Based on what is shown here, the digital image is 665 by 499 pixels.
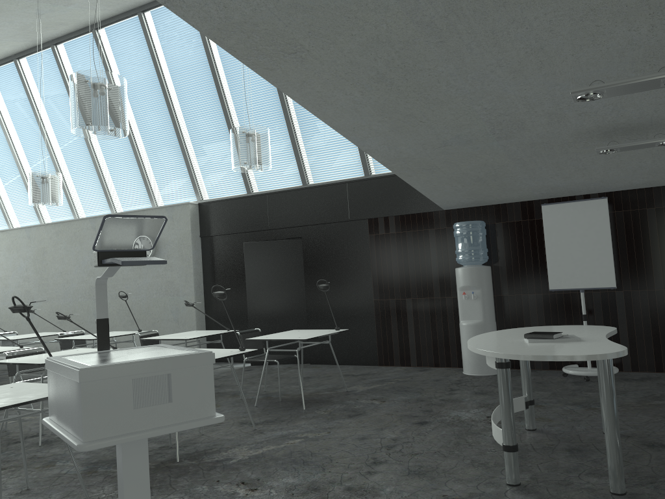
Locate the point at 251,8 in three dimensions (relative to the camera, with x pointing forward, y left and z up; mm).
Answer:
(3199, 449, 1337)

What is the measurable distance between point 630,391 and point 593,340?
7.97ft

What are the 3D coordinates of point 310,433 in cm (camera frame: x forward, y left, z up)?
(452, 18, -144)

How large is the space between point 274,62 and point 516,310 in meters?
4.46

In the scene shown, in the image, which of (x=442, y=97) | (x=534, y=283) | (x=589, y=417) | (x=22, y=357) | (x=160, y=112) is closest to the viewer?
(x=442, y=97)

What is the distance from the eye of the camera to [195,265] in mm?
9032

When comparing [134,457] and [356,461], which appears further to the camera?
[356,461]

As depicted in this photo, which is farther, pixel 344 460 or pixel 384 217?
pixel 384 217

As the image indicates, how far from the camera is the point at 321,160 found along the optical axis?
8091 mm

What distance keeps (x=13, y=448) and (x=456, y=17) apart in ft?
14.8

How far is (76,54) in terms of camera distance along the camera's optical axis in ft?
30.8

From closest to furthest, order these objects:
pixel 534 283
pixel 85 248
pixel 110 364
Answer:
pixel 110 364 → pixel 534 283 → pixel 85 248

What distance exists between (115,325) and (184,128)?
3.57 m

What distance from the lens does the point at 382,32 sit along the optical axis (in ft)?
11.2

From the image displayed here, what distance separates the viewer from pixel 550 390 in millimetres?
5565

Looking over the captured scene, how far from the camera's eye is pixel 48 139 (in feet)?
33.6

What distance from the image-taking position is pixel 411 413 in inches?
196

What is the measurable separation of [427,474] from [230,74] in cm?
645

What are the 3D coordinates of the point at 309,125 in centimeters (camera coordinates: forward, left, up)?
(800, 32, 173)

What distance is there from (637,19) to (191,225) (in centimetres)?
708

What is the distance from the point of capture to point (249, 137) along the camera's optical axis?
16.9ft

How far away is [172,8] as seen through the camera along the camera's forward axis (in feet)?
10.5

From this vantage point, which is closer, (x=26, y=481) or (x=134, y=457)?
(x=134, y=457)
